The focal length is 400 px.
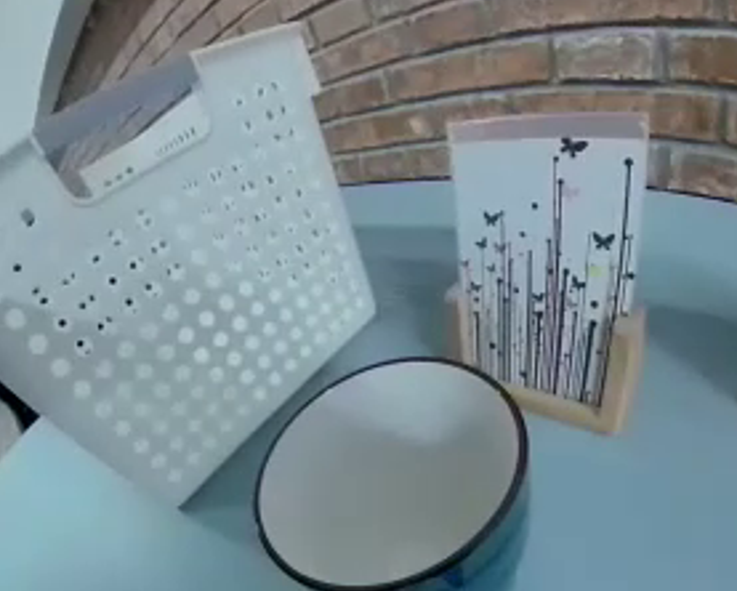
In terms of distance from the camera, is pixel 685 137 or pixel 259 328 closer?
pixel 259 328

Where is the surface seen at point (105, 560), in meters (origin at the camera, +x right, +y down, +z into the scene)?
(-0.193, 0.167, 0.216)

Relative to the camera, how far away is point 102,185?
0.602 feet

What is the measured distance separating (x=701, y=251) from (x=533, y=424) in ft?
0.81

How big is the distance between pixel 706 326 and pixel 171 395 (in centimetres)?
34.1

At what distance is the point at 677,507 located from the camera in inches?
5.18

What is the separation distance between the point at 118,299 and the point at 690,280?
1.240 feet

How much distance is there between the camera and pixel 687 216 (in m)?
0.35

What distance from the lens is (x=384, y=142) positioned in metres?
0.69

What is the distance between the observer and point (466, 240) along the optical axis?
211 mm

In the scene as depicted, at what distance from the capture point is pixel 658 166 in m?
0.41

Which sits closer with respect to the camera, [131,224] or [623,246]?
[623,246]

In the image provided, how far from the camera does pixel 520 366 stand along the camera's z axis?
210 millimetres

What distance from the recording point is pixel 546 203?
0.17 meters

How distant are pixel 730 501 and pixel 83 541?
419 mm

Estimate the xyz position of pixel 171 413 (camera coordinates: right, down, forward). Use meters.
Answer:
(-0.118, 0.063, 0.221)

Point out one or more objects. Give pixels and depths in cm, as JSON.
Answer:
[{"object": "card stand", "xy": [552, 270], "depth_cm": 18.2}]

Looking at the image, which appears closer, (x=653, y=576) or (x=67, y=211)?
(x=653, y=576)
